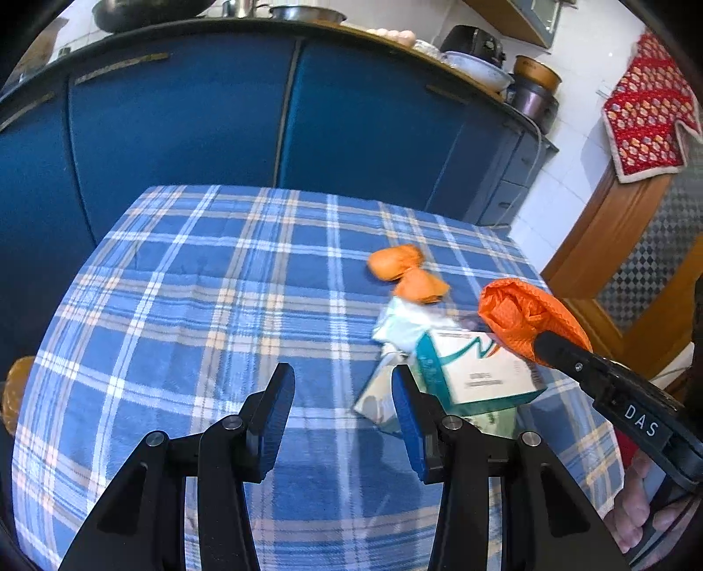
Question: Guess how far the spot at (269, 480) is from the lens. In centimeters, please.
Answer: 11.7 centimeters

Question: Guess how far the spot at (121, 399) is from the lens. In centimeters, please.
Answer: 11.8 centimeters

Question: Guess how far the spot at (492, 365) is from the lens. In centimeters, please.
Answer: 14.0 centimeters

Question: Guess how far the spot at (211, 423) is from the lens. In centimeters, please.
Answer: 12.9 centimeters

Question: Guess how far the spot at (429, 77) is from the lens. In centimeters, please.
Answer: 42.1 centimeters

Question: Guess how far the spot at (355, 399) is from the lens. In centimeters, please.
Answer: 16.1 centimeters

